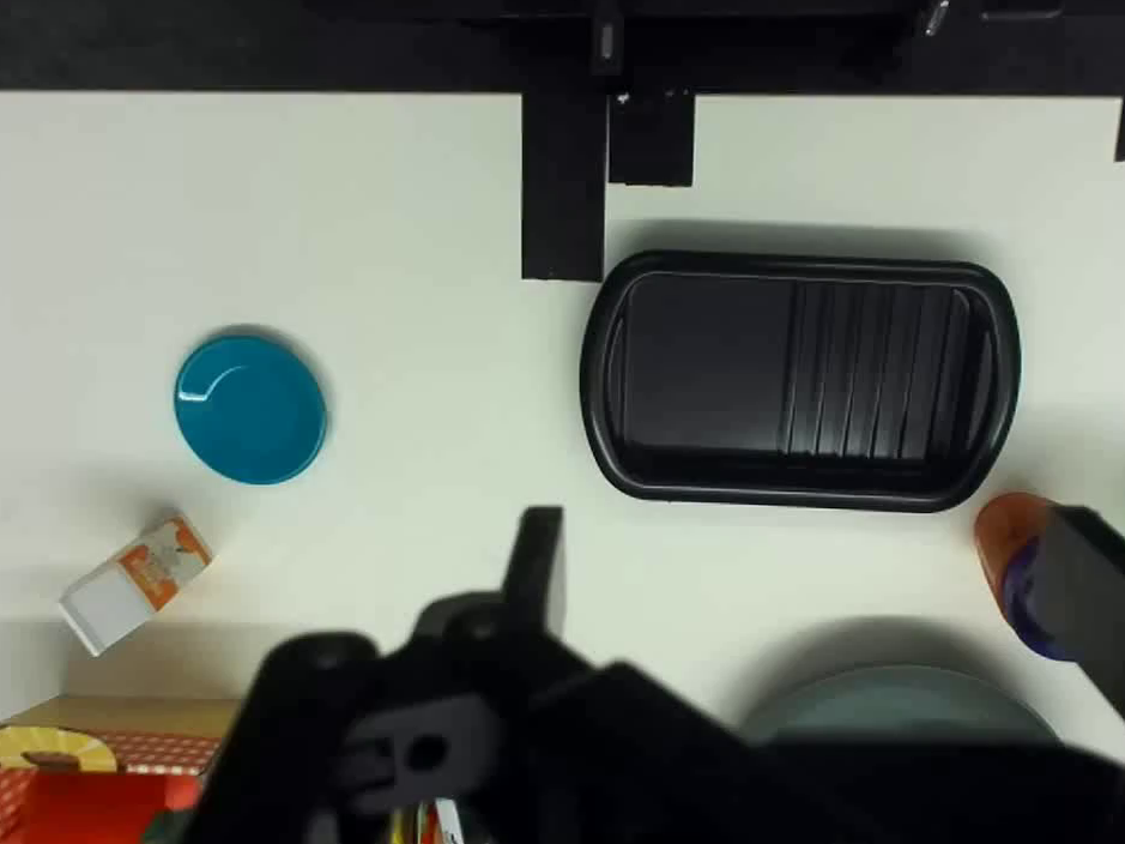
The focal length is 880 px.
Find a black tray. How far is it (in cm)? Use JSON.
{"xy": [707, 368], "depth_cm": 54.6}
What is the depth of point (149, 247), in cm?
54.6
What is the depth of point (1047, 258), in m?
0.518
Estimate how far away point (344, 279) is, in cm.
54.6
